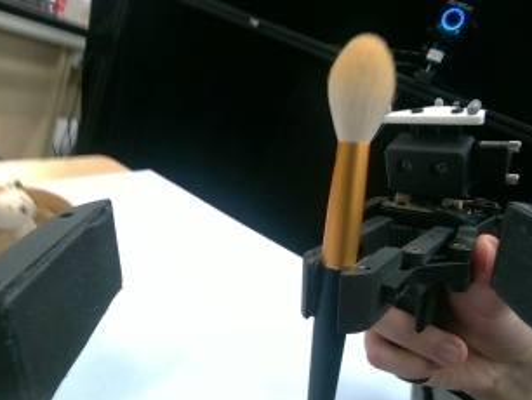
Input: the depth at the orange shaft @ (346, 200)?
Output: 13.5 cm
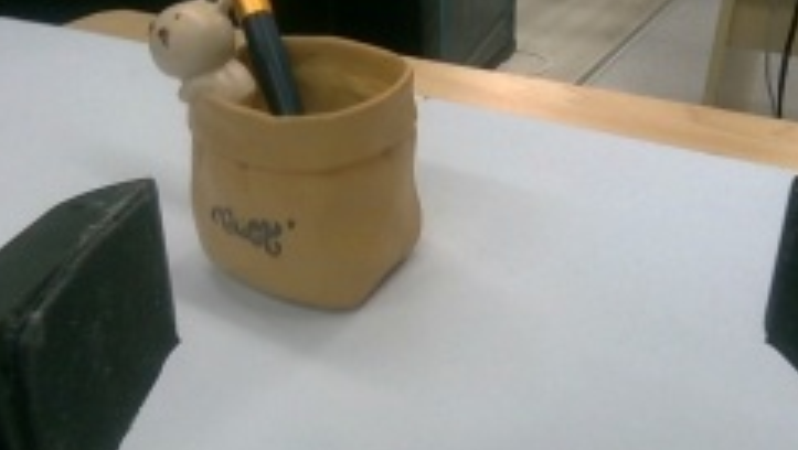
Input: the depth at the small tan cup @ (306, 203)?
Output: 23.3 cm
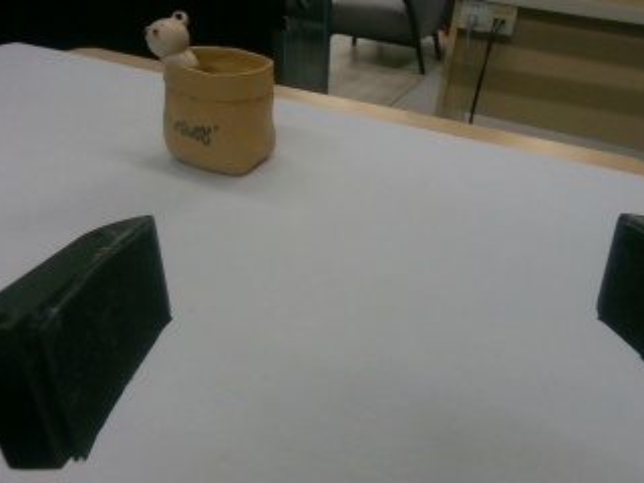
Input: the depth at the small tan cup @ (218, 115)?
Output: 30.7 cm
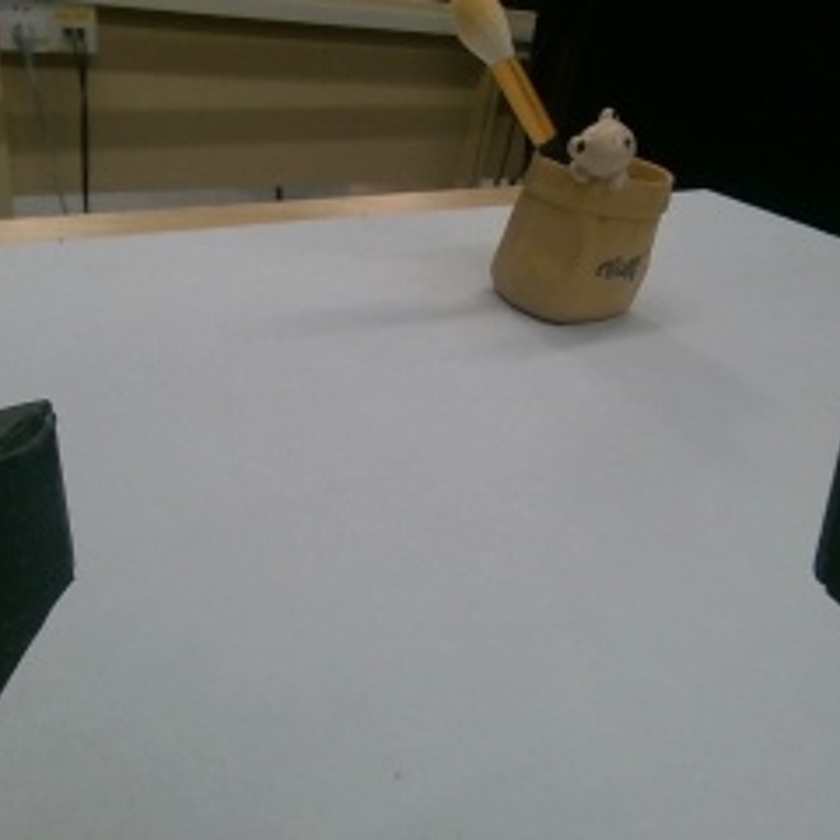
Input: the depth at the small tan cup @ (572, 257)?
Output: 38.7 cm
